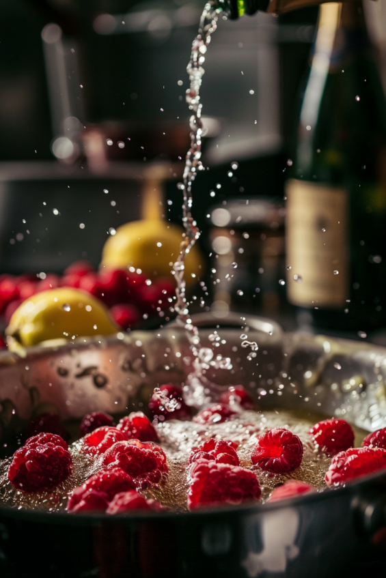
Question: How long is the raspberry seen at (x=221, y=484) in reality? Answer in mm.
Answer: 30 mm

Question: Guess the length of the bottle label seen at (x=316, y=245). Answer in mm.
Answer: 92 mm

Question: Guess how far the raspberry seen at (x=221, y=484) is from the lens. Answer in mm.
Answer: 413 mm

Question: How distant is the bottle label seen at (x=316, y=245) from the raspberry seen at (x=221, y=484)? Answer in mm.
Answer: 318 mm

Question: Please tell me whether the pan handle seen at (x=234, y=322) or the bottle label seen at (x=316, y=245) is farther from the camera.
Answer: the bottle label

